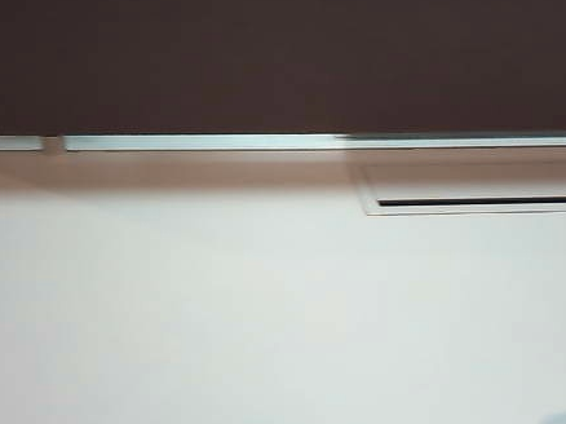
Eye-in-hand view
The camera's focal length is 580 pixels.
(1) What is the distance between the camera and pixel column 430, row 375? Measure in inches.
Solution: 13.0
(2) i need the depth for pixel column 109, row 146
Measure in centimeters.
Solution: 63.7
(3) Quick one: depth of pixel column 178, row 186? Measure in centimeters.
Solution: 55.6
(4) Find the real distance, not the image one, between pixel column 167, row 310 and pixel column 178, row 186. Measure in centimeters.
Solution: 19.5
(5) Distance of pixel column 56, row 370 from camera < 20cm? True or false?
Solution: False
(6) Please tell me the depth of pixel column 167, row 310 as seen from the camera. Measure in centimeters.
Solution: 38.4
